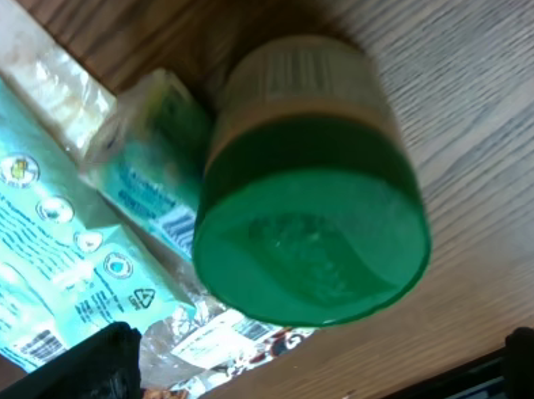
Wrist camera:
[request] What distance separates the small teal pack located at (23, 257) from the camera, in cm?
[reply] 17.6 centimeters
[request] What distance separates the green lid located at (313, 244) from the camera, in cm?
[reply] 11.8 centimeters
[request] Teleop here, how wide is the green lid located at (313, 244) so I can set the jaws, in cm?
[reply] 5.8 centimeters
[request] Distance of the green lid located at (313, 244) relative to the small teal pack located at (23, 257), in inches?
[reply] 5.2 inches
